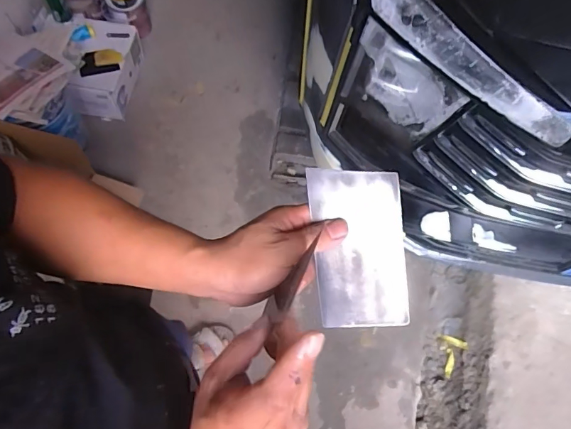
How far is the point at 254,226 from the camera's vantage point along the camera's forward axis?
0.340 m

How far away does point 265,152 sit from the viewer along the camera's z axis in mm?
1595

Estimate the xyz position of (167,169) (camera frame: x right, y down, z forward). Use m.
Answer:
(-0.454, -0.173, 1.616)

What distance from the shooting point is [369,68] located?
87.0 centimetres

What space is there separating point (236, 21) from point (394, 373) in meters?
1.499

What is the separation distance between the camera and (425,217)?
1.027m

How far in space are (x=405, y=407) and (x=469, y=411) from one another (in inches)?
11.33

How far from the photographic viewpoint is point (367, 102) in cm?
92.7

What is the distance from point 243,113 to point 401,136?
86.6 centimetres

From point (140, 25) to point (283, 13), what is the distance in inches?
23.42

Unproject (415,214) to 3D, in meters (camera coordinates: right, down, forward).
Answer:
(0.318, 0.001, 1.034)

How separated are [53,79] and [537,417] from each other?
1.746 m

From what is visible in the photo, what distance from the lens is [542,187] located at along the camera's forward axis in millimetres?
799

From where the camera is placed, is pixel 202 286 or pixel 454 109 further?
pixel 454 109

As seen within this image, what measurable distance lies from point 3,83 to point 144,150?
508 mm

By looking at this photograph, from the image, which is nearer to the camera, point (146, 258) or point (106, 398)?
point (106, 398)

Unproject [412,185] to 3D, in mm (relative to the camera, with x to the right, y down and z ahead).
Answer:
(309, -72, 1022)

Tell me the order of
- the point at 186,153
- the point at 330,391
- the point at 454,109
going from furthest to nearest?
the point at 186,153
the point at 330,391
the point at 454,109

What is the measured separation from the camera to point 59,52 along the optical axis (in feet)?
4.319

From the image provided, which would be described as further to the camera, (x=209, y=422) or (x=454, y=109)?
(x=454, y=109)

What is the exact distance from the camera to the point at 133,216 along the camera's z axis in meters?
0.366

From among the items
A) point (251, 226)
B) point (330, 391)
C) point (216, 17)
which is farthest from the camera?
point (216, 17)

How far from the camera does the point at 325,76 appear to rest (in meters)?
1.033
